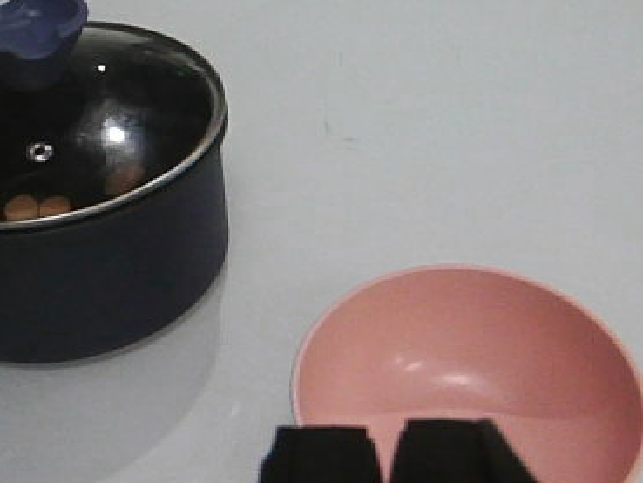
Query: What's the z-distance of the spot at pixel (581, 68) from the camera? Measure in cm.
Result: 62.9
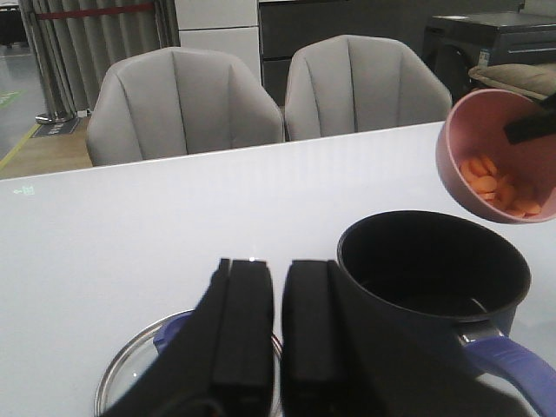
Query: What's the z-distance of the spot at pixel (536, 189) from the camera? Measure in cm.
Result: 40.4
